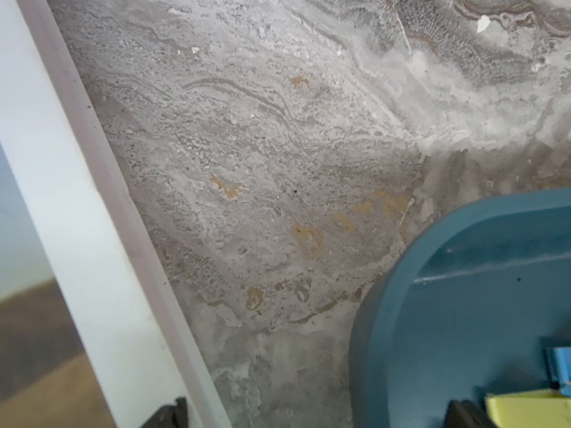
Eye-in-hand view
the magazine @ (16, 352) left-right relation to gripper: left
